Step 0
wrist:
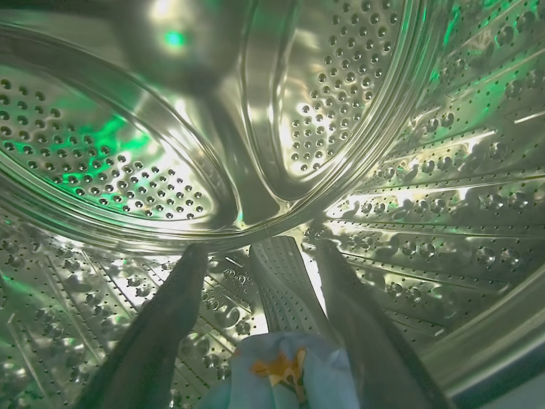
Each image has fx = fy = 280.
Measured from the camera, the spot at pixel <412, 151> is 27 cm away.
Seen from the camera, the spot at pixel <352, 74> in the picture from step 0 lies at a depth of 27 cm.
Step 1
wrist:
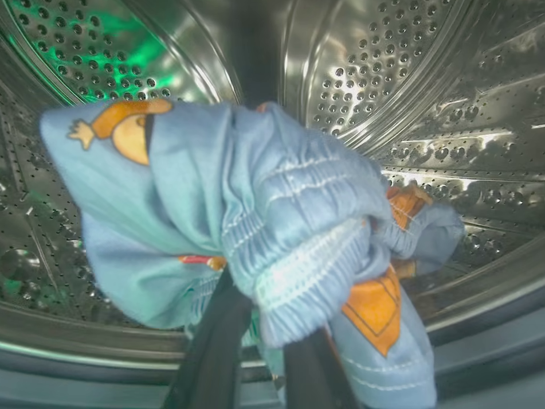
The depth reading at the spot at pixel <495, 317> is 13 cm.
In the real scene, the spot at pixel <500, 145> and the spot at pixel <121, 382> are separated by 32 cm, point to point.
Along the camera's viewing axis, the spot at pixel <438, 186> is 27 cm out.
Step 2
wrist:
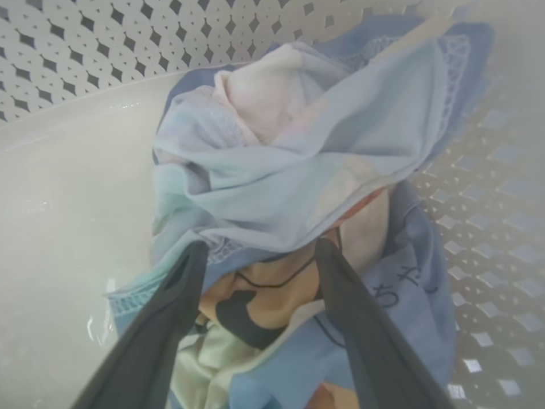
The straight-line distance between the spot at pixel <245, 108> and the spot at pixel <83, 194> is 10 cm.
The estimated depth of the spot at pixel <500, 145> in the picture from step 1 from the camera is 23 cm.
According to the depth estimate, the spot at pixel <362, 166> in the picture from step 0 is 30 cm from the camera.
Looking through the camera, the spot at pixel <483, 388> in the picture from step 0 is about 11 cm away.
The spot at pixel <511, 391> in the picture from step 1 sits 10 cm from the camera.
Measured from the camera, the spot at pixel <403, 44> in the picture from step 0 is 25 cm away.
